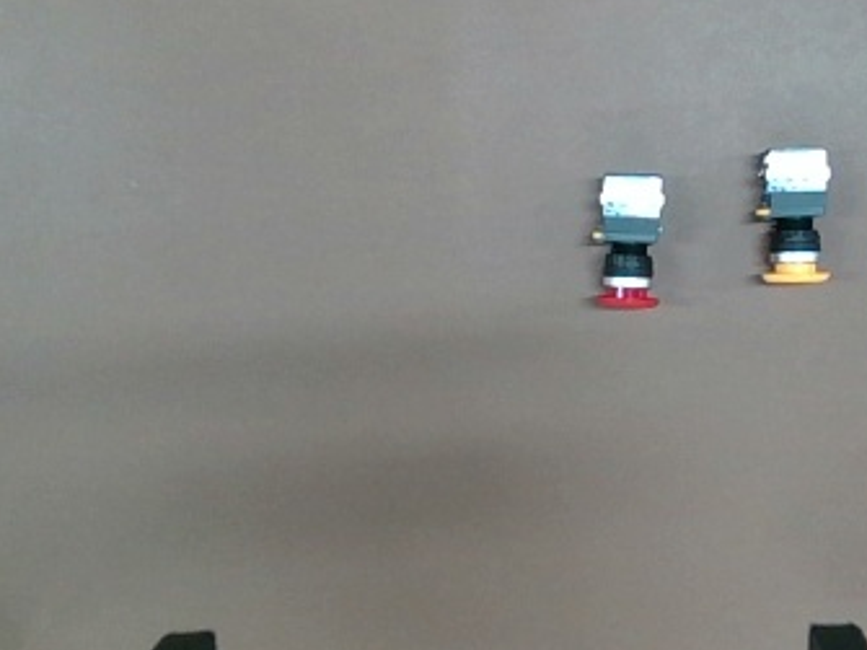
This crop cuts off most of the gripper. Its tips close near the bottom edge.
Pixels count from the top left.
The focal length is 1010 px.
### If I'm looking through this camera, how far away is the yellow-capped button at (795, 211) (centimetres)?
56.7

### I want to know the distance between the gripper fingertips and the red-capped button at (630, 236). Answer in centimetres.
41.9

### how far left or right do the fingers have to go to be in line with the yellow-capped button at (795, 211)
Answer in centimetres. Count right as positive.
+13.6

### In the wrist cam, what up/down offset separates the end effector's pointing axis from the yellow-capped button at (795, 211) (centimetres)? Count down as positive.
-5.2

